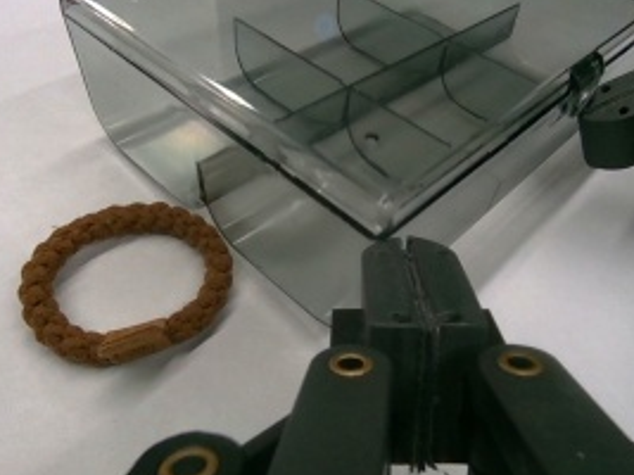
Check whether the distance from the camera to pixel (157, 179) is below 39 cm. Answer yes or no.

yes

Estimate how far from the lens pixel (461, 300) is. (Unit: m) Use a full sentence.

From the viewpoint of this photo, pixel (461, 300) is 0.08 m away.

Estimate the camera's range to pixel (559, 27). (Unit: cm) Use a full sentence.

Pixel (559, 27) is at a depth of 22 cm.

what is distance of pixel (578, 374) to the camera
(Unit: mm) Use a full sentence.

The camera is separated from pixel (578, 374) by 140 mm.

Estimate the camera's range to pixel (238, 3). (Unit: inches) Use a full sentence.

The distance between the lens and pixel (238, 3) is 8 in.

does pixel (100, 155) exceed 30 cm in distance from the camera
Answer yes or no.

no

